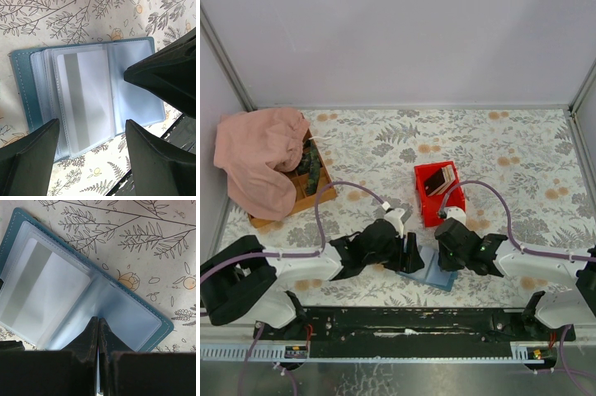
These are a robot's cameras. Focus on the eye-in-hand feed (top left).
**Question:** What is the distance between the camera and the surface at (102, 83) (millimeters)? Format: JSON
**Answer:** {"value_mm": 170}

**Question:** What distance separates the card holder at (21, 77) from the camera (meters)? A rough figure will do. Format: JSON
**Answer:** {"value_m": 0.14}

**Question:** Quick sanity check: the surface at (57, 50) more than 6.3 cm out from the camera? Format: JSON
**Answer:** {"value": true}

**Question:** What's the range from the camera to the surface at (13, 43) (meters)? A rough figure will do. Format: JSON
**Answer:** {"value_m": 0.13}

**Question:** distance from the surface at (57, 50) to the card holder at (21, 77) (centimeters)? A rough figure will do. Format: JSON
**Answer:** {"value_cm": 4}

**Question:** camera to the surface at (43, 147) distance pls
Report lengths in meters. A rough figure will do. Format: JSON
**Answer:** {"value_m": 0.10}

